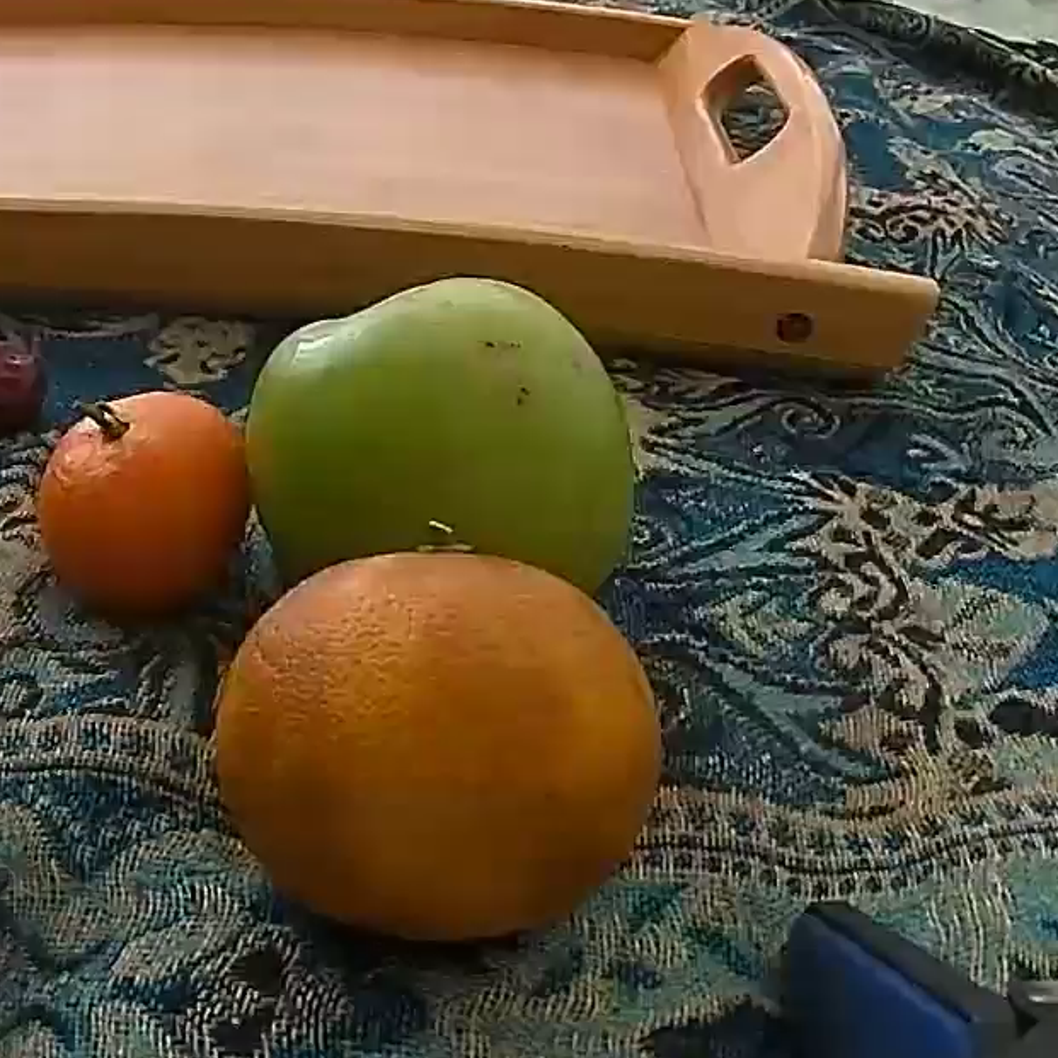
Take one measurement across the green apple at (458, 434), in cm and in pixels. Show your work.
Physical size ≈ 5.5 cm
Endpoints: (242, 427), (630, 440)
Apparent size = sqrt((630 - 242)^2 + (440 - 427)^2) = 388 px
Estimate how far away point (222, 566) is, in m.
0.187
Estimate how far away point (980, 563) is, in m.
0.205
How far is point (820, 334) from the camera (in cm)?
25.2
